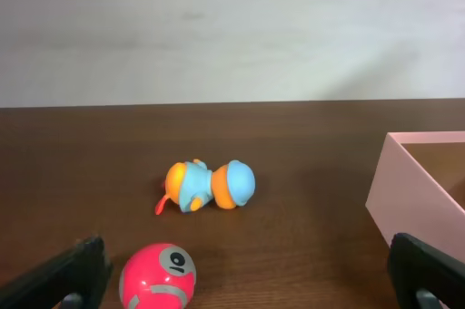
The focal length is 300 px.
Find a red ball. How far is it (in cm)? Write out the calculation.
Location: (158, 273)
Edge pixels: (121, 276), (195, 276)
Span in pixels = 195 - 121 = 74 px
Physical span ≈ 5.5 cm
Depth = focal length · physical span / span in pixels = 300 · 5.5 / 74 = 22.3 cm
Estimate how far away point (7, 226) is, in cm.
32.3
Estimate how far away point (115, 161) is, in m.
0.432
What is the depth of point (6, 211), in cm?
34.2
